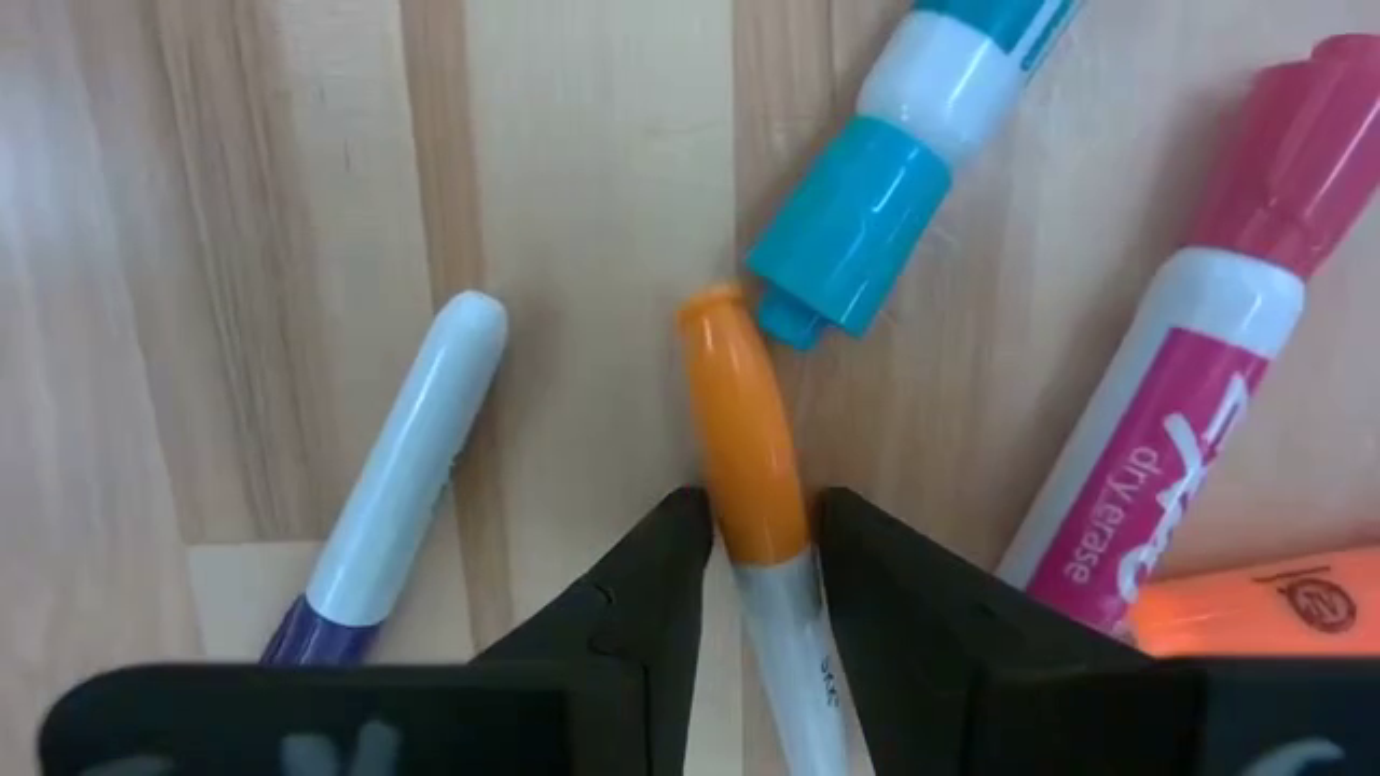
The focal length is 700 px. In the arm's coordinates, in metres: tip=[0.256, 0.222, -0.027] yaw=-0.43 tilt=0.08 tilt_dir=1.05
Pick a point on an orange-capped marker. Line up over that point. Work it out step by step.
Orange-capped marker: pixel (742, 466)
Where the gripper would land: (760, 510)
Offset right in the picture: about -0.005 m
Offset up in the picture: about 0.015 m
Picture right, in the arm's axes = (cos(yaw), sin(yaw)) = (cos(-0.43), sin(-0.43)) = (0.909, -0.417)
Picture up, in the arm's axes = (-sin(yaw), cos(yaw)) = (0.417, 0.909)
Move = offset right * picture right + offset up * picture up = -0.005 * (0.909, -0.417) + 0.015 * (0.417, 0.909) = (0.002, 0.016) m
New position = tip + move = (0.256, 0.222) + (0.002, 0.016) = (0.258, 0.238) m
Length of the move = sqrt(0.002^2 + 0.016^2) = 0.016 m
Lined up before moving (within 0.02 m)? 0.016 < 0.02, so yes
